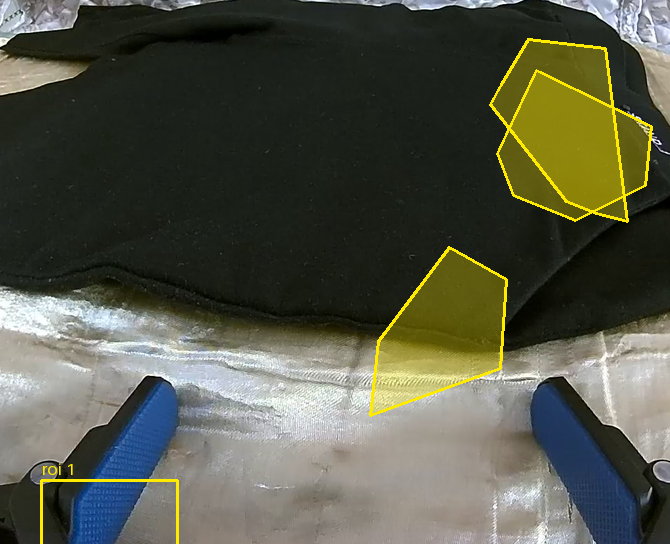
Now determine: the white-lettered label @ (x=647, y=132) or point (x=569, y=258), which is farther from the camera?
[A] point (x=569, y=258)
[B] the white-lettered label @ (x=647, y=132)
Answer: B
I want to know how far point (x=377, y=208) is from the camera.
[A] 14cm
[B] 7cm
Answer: A
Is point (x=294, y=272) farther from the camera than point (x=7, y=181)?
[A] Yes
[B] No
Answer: B
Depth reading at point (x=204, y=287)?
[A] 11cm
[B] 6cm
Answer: A
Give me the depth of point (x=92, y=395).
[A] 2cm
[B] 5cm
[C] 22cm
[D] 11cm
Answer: D
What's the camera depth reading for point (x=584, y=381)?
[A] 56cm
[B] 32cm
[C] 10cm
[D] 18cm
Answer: C
